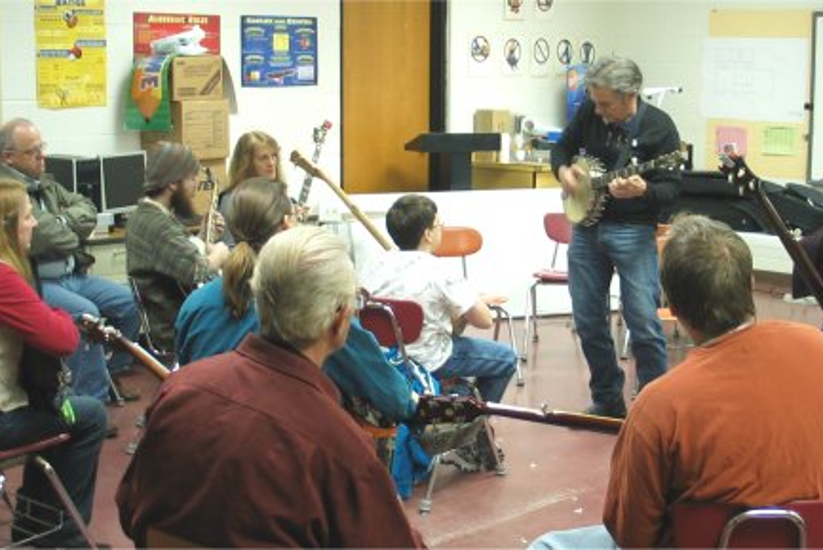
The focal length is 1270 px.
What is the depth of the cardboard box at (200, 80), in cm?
658.6
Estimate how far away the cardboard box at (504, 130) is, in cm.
832.0
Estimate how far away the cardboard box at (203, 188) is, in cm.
651.6
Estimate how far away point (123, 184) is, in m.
5.992
